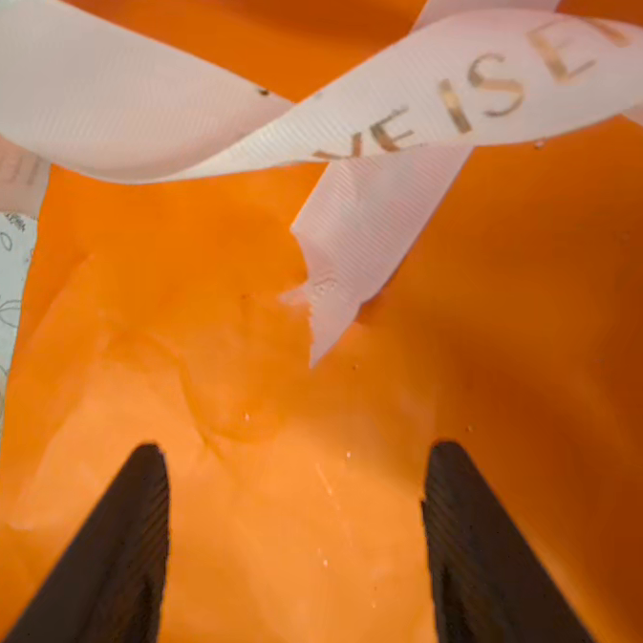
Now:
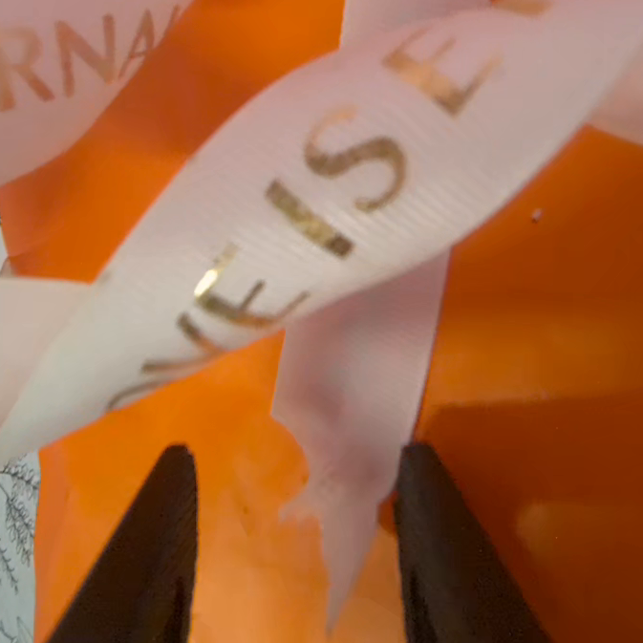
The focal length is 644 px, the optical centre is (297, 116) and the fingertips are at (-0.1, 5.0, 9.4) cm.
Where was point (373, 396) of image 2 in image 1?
[377, 234]
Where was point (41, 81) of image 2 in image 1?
out of view
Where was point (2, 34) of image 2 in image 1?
out of view
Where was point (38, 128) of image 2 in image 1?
out of view
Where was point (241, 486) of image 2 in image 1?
[243, 278]
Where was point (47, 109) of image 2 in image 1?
out of view
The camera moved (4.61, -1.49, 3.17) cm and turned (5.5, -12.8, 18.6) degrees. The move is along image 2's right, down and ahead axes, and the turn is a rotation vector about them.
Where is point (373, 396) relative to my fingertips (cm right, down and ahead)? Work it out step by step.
Match in image 1: (377, 234)
Lens distortion: small
With the camera's turn undone = (377, 234) rotated by (-5.5, 12.8, -18.6) degrees = (579, 249)
Disparity in x = 579 - 373 = 206 px
Pixels from centre = 579 - 297 = 282 px
Depth = (focal length · move right - pixels from centre · move ahead) / disparity = (644 · 4.61 - 282 · 3.17) / 206 = (2968.84 - 893.94) / 206 = 2074.9 / 206 = 10.1 cm
Right of the camera ≈ 1.2 cm
Down from the camera ≈ 4.1 cm
From the fingertips = (right, down, depth) - fingertips = (1.2, 4.1, 10.1) - (-0.1, 5.0, 9.4) = (1.3, -0.9, 0.7) cm
Between the fingers? maybe
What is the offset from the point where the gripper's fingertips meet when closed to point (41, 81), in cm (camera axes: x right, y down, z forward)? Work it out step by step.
Match in image 1: out of view, so can't triangulate
Estimated depth ≈ 8.4 cm
Right of the camera = (x - centre x) · depth / focal length = (41 - 297) · 8.4 / 644 = -3.3 cm
Down from the camera = (y - centre y) · depth / focal length = (81 - 116) · 8.4 / 644 = -0.5 cm
From the fingertips = (right, down, depth) - fingertips = (-3.3, -0.5, 8.4) - (-0.1, 5.0, 9.4) = (-3.2, -5.5, -1.0) cm
Between the fingers? no
